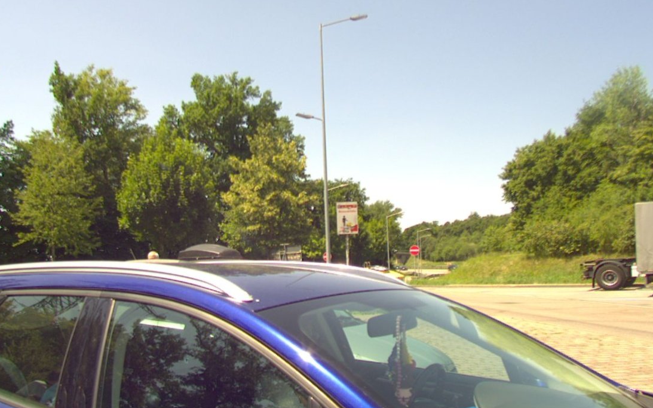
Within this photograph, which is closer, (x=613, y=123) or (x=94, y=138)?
(x=94, y=138)

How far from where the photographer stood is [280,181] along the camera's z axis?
79.6 feet

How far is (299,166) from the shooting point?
24852mm

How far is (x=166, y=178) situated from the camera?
34.0 metres

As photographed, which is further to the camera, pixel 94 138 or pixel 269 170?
pixel 94 138

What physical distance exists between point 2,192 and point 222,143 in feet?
112

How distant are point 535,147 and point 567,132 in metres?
4.26

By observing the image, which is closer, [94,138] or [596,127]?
[94,138]

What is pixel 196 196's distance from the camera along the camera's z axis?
34.9 m

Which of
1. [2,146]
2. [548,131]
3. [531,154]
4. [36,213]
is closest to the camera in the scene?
[36,213]

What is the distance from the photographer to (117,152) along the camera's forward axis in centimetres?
5014

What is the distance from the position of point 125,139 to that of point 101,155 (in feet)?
31.8

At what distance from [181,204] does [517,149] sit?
3318 centimetres

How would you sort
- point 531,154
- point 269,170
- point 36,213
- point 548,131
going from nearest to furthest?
point 269,170 → point 36,213 → point 548,131 → point 531,154

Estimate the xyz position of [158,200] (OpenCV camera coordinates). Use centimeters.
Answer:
(-968, -25, 3344)

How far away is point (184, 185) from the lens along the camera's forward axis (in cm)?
3447

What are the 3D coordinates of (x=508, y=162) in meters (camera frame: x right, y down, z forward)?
(14.67, -3.21, 52.83)

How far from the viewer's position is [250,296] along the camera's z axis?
2537 millimetres

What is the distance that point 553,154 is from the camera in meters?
49.7

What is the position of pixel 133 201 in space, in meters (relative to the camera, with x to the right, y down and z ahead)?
(-11.21, -0.17, 33.47)

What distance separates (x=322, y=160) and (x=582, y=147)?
32.1 metres

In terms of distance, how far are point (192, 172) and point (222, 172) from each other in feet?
109

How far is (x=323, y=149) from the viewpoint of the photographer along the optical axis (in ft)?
91.2
